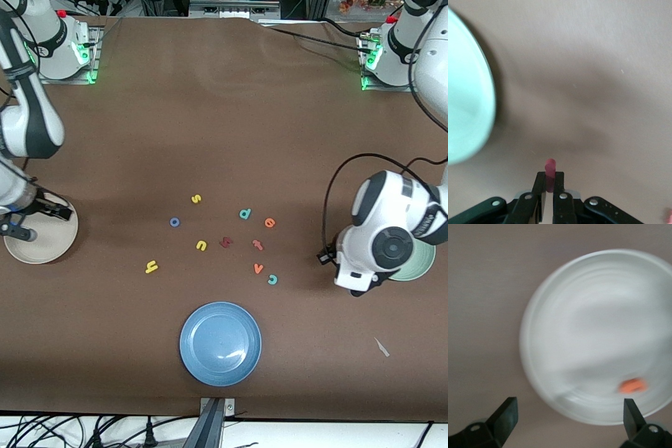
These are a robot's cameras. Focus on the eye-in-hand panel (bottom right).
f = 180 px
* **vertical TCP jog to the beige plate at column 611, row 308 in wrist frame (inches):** up 3
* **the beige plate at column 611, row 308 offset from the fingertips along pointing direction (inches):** 2
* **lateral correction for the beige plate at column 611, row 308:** right
